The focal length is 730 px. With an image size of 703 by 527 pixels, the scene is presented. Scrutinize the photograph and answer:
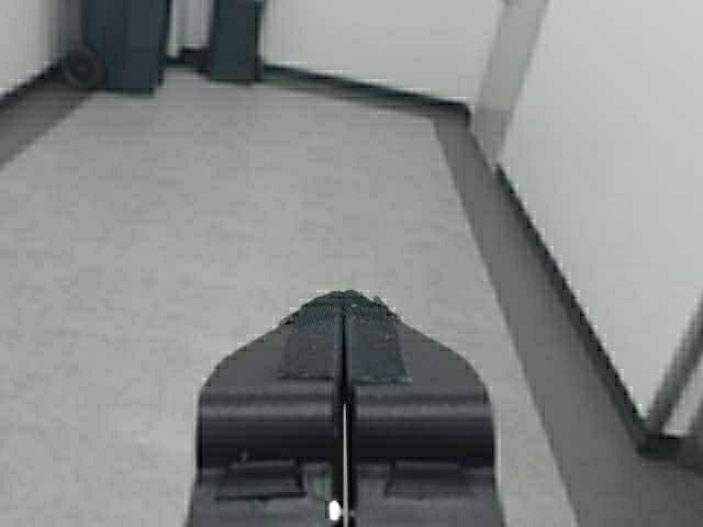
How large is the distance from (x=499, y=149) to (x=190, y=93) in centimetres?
120.9

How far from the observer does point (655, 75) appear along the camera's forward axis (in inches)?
63.64

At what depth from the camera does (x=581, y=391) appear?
1.55 m

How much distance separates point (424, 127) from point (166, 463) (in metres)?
2.27

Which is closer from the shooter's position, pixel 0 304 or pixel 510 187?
pixel 0 304

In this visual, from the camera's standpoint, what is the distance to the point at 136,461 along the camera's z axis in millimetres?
1109

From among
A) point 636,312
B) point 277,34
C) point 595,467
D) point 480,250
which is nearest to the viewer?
point 595,467

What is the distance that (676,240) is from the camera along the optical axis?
1412 mm

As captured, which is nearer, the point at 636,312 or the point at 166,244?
the point at 636,312

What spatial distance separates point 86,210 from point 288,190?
2.003 feet

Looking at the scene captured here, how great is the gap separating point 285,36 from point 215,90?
1.558ft

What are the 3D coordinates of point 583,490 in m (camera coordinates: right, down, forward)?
(0.399, 0.356, 1.266)

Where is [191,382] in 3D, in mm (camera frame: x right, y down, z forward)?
(-287, 174, 1300)

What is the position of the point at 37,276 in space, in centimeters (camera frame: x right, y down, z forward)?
(-64.8, -1.9, 150.2)

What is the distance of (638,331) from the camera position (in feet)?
4.89

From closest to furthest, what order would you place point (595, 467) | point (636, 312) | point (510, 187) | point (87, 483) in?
point (87, 483), point (595, 467), point (636, 312), point (510, 187)

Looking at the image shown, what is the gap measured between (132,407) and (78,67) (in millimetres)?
1801

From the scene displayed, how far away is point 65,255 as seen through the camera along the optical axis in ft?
5.23

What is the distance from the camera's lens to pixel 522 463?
50.94 inches

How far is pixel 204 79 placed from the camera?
10.074 feet

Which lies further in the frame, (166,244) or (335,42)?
(335,42)

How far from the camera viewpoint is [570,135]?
2035mm

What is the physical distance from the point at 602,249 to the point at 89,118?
1653 millimetres
